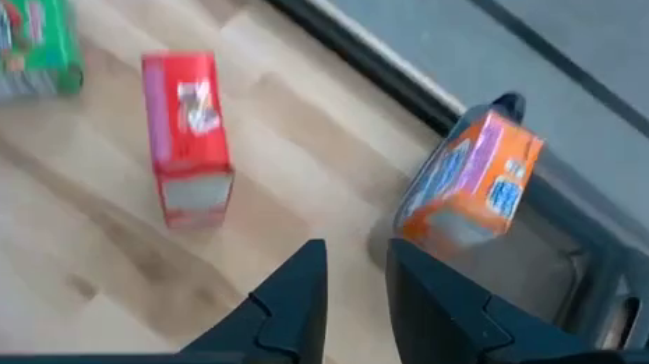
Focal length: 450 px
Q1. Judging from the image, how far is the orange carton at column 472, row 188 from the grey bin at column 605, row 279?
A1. Best guess: 22.8 cm.

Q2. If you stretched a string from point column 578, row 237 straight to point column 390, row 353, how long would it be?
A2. Around 20.4 cm, point to point.

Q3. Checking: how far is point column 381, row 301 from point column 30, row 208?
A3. I get 27.3 cm.

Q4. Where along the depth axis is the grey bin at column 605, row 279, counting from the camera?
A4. About 39.7 cm from the camera.

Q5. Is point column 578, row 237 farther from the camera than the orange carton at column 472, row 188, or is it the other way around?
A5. Point column 578, row 237 is the more distant one.

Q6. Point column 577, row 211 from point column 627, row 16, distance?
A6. Looks like 180.0 cm.

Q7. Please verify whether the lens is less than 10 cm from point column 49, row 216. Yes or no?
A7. no

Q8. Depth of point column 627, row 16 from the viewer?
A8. That's 176.6 cm.

